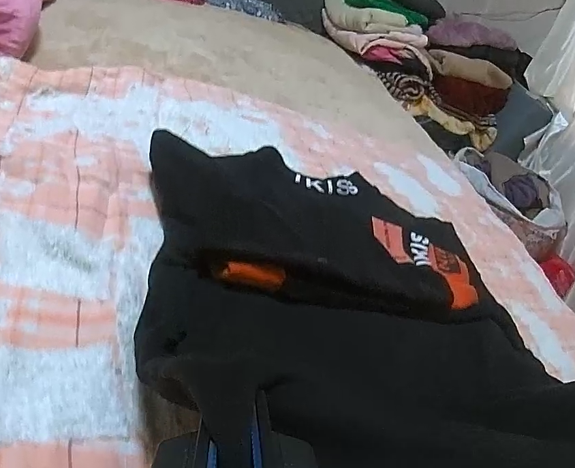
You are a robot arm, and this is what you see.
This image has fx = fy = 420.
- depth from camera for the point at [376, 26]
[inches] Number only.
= 62.3
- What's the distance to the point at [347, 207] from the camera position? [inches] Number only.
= 18.8
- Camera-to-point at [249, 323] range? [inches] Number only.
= 11.2
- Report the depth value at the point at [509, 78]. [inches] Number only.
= 71.9
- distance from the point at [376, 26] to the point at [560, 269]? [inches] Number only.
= 48.9
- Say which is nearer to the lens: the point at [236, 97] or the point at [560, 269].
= point at [236, 97]
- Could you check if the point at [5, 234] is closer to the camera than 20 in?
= Yes.
